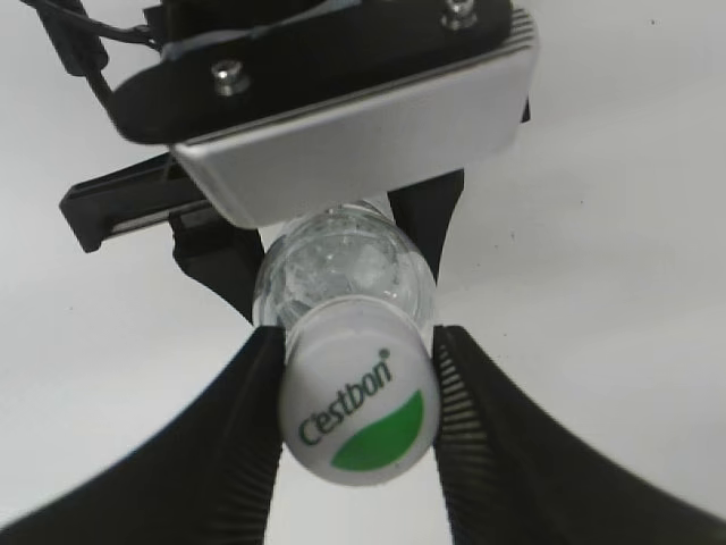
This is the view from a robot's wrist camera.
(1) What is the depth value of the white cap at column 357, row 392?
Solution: 9.6 cm
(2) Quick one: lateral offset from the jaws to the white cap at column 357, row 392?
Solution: left by 0.1 cm
